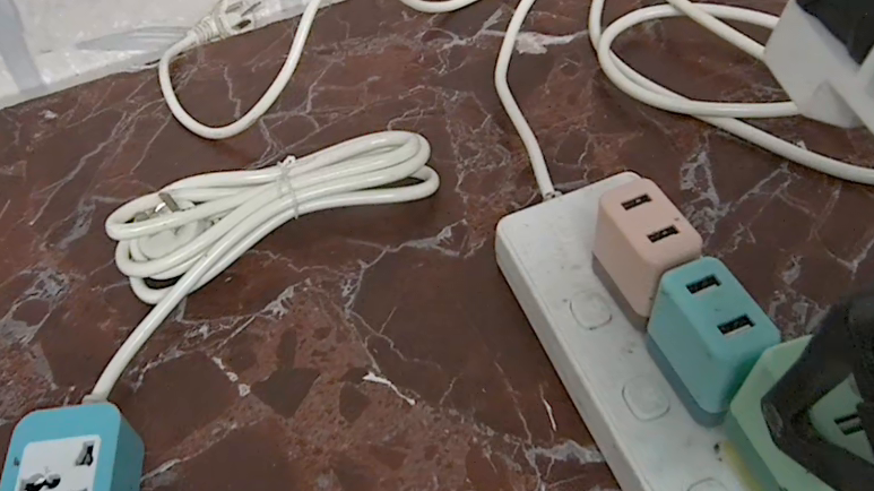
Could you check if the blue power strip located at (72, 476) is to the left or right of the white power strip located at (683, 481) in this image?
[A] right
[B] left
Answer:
[B] left
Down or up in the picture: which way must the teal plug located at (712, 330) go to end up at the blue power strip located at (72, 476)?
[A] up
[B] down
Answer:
[B] down
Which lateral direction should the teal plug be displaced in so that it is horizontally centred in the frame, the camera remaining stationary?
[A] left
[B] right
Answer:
[A] left
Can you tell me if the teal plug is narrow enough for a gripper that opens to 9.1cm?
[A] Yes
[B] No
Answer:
[A] Yes
